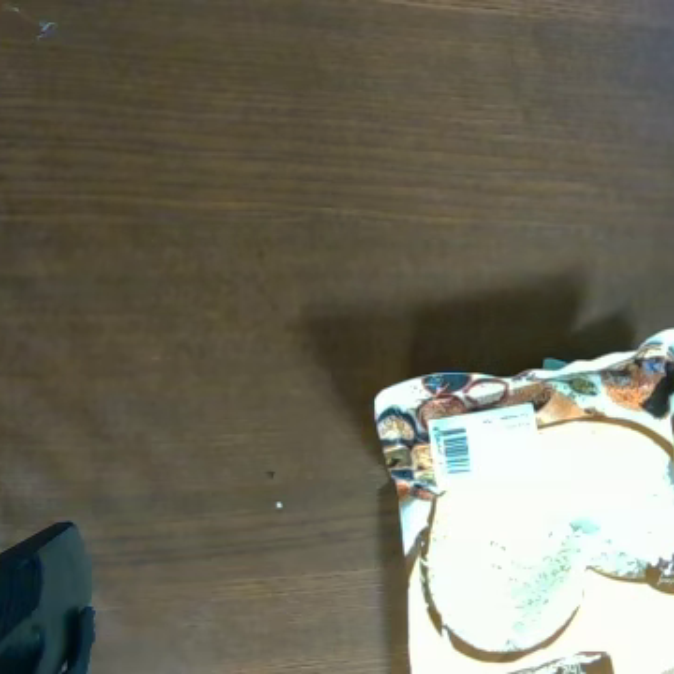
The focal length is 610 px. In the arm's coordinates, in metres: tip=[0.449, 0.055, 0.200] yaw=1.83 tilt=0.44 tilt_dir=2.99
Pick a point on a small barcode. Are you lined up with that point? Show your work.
Small barcode: pixel (455, 446)
Where the gripper would land: (311, 385)
Gap right in the image ~ 0.063 m
Gap up in the image ~ -0.024 m
Image right, in the arm's axes = (cos(yaw), sin(yaw)) = (cos(1.83), sin(1.83)) = (-0.256, 0.967)
Image up, in the arm's axes = (-sin(yaw), cos(yaw)) = (-0.967, -0.256)
Move = gap right * image right + gap up * image up = 0.063 * (-0.256, 0.967) + (-0.024) * (-0.967, -0.256) = (0.007, 0.067) m
New position = tip + move = (0.449, 0.055) + (0.007, 0.067) = (0.456, 0.122) m
Distance to move = sqrt(0.007**2 + 0.067**2) = 0.067 m
Lined up (within 0.02 m)? 0.067 >= 0.02, so no
